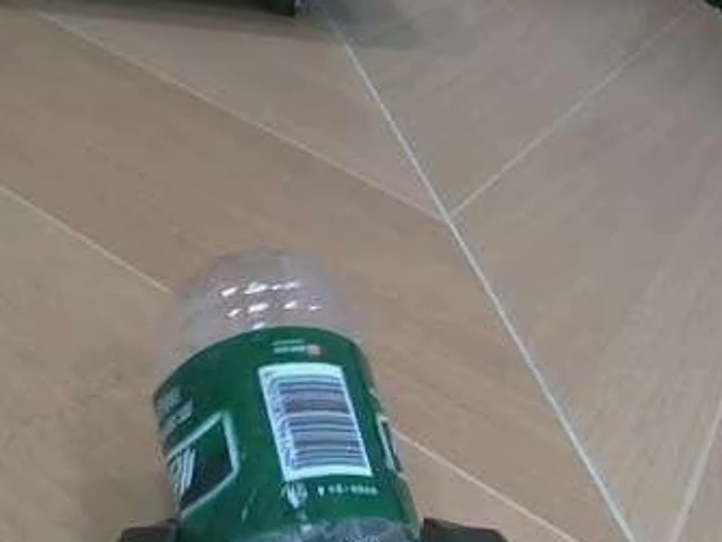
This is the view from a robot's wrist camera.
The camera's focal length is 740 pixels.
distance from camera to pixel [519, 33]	58.2 cm
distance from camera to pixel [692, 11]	74.2 cm
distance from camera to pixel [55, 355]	22.0 cm
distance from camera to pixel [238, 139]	35.1 cm
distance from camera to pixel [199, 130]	34.4 cm
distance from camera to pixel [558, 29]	61.7 cm
